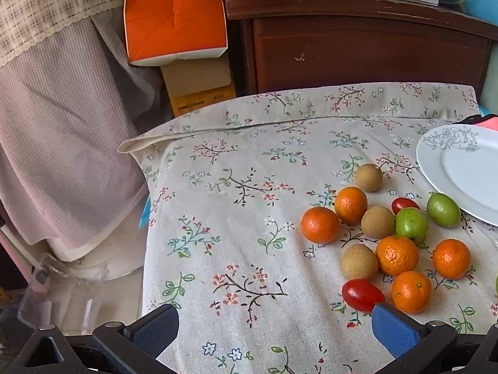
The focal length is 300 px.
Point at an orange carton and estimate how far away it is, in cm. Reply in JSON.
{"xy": [174, 20], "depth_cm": 38.0}
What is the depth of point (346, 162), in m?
0.32
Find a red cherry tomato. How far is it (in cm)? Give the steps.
Position in the image: (361, 296)
Edges: (351, 306), (372, 284)
Size in pixels = sqrt((372 - 351)**2 + (306 - 284)**2) = 30 px
True size ~ 2.1 cm
Distance from the camera = focal length * true size / size in pixels = 300 * 2.1 / 30 = 21.0 cm
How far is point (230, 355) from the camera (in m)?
0.19
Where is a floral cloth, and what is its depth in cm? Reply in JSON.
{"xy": [235, 172], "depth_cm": 31.8}
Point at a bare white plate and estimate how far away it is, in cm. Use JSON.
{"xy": [494, 176], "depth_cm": 28.9}
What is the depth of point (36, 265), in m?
0.54
